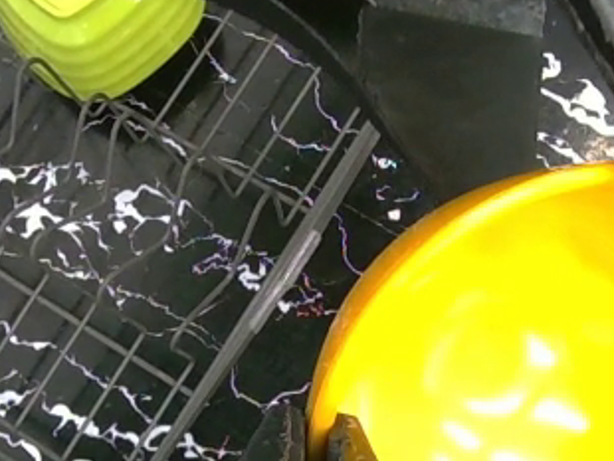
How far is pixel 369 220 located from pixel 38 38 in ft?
0.62

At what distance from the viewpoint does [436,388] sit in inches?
6.80

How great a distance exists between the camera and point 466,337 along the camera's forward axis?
17.4cm

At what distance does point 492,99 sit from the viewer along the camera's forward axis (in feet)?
0.70

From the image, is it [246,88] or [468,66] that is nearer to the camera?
[468,66]

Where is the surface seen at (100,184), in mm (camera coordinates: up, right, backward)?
(24, -114, -437)

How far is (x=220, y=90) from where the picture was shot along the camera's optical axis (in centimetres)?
44.6

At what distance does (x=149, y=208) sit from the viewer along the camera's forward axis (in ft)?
1.41

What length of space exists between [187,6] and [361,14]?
22.8 cm

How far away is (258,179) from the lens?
16.86 inches

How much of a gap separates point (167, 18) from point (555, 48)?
20.8 centimetres

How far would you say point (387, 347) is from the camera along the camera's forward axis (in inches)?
6.44

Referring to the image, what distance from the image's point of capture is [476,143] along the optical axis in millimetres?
209

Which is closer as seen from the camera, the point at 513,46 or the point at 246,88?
the point at 513,46

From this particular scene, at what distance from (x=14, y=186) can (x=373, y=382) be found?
1.102ft

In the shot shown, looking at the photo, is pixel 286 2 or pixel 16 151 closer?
pixel 286 2

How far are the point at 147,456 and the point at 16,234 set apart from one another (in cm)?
14.4

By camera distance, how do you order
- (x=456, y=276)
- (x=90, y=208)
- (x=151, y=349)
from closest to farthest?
(x=456, y=276)
(x=151, y=349)
(x=90, y=208)

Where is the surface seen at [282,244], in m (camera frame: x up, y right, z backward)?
(-0.008, -0.013, -0.416)

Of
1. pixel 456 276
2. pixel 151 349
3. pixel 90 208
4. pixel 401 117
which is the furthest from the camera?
pixel 90 208

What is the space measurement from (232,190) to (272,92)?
0.200 feet

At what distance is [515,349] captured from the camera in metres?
0.18

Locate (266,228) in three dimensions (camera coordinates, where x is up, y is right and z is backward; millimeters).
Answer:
(0, -22, -420)
